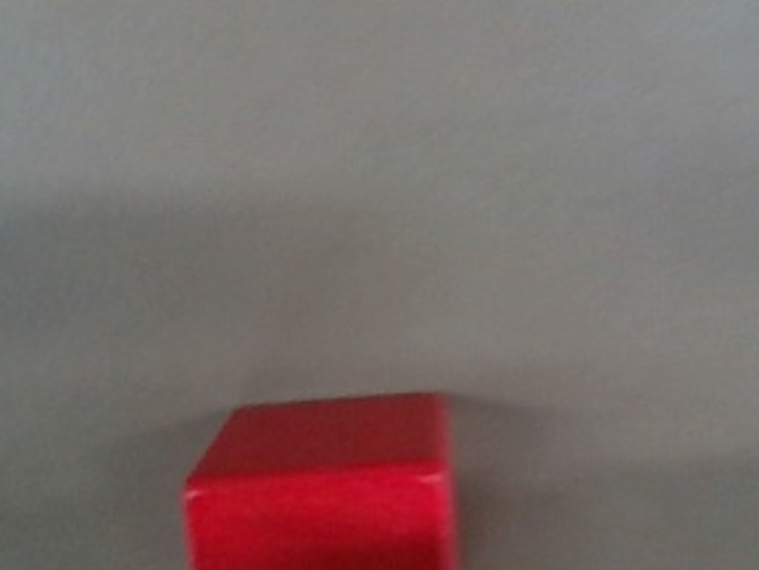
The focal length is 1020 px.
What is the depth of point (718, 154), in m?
0.23
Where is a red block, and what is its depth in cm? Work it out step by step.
Location: (320, 502)
Edge pixels: (194, 569), (455, 550)
Size in the image = √((455 − 194)² + (569 − 550)²) = 262 px
Real size ≈ 4.8 cm
Distance = focal length × real size / size in the image = 1020 × 4.8 / 262 = 18.7 cm
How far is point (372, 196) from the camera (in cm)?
22.6
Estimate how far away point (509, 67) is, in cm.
22.3
